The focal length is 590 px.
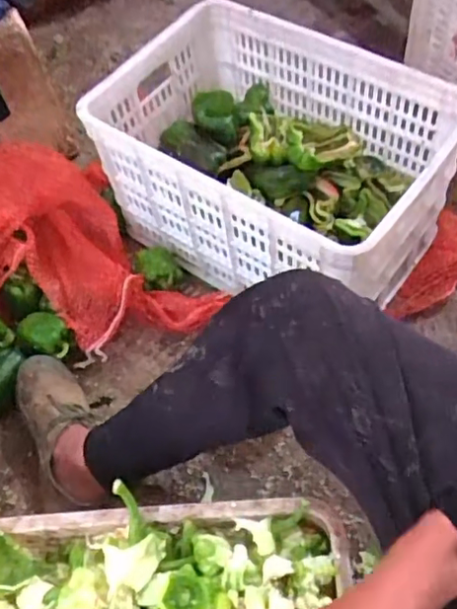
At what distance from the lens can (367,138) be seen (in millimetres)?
990

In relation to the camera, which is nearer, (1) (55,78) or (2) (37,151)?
(2) (37,151)

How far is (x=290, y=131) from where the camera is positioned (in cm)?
99.2

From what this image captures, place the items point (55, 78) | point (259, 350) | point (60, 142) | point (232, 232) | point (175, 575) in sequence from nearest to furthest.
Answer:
point (175, 575) → point (259, 350) → point (232, 232) → point (60, 142) → point (55, 78)

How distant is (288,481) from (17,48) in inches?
33.83

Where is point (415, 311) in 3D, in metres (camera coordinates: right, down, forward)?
(0.310, 0.012, 0.971)

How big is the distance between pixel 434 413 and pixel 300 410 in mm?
131

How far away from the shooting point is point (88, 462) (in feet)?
2.778

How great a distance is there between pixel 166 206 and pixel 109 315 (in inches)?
7.97

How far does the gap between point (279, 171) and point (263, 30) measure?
0.222m

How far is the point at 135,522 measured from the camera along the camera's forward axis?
1.888 feet

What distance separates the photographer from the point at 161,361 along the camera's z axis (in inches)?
39.07

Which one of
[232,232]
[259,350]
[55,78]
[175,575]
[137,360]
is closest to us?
[175,575]

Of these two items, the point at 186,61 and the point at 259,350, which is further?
the point at 186,61

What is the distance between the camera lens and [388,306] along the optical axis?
0.973m

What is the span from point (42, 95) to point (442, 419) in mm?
972

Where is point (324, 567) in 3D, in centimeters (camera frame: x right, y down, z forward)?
(8.9, 24.3, 53.6)

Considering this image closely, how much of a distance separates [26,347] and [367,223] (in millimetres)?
593

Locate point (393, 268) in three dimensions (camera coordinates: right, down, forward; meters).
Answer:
(0.254, -0.055, 0.905)

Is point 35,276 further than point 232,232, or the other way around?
point 35,276

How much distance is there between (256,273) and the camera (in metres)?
0.920

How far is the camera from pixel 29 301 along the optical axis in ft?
3.358

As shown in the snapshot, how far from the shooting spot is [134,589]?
1.775ft
